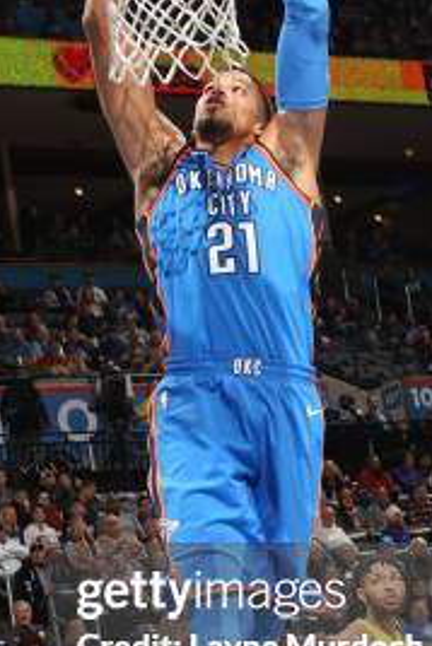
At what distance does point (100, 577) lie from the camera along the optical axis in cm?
1865

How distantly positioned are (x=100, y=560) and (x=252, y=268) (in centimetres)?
1303

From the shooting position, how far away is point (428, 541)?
841 inches

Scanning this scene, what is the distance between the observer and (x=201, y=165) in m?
6.21

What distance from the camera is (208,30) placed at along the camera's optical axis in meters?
6.18

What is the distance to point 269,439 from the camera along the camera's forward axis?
5.95 m

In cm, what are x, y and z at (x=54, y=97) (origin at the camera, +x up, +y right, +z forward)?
(293, -210, 2985)

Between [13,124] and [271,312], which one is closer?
[271,312]

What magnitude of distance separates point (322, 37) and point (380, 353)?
22490mm

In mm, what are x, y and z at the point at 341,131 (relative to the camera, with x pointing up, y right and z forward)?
(2761, 1805, 33238)

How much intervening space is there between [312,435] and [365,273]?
25.3 metres

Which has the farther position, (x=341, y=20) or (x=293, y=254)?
(x=341, y=20)

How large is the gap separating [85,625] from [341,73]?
539 inches

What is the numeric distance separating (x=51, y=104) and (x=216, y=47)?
954 inches

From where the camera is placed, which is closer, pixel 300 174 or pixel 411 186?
pixel 300 174

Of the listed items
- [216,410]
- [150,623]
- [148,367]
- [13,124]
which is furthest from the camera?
[13,124]

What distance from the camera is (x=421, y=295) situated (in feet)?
103

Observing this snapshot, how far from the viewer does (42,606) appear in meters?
18.3

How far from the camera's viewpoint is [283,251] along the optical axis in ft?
20.0

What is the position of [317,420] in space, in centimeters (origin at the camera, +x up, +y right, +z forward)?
(-26, 27, 607)

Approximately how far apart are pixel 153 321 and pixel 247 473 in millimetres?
22218

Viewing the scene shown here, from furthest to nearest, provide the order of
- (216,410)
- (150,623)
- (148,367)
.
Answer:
(148,367) → (150,623) → (216,410)

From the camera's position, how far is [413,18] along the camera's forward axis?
33139 mm
